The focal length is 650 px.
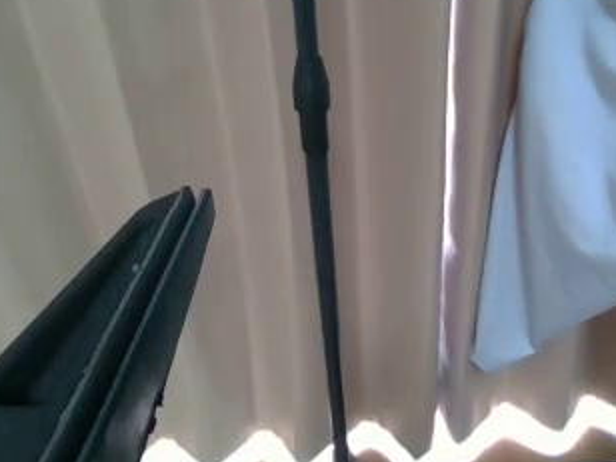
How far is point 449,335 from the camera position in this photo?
1.101 m

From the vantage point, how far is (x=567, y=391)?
1163 millimetres

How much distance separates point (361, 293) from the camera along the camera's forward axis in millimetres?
1101

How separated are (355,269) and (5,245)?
507 millimetres

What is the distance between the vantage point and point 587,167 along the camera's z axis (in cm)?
77.0

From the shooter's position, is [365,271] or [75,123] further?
[365,271]

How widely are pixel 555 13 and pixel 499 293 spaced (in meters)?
0.437

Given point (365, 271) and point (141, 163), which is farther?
point (365, 271)

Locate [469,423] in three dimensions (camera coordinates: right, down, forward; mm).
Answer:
(307, 369, 1228)

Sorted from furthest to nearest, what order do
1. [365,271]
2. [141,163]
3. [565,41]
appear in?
[365,271] → [141,163] → [565,41]

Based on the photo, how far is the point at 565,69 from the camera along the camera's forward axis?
29.38 inches

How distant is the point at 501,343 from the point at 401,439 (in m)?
0.360

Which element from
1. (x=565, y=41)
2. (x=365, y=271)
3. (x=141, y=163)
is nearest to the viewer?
(x=565, y=41)

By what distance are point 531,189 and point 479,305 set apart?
0.259 meters

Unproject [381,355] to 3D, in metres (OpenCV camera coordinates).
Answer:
(0.131, 0.222, 1.171)

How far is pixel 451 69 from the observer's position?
81.4 cm

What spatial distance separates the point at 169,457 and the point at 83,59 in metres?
0.837

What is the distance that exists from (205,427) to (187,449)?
11.1 cm

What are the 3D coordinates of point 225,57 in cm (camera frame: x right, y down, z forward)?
(-10.0, -21.4, 82.8)

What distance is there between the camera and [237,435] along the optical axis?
1.294 m

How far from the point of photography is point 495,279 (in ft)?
3.222

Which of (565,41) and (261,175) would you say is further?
(261,175)

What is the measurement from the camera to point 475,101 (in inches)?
32.63
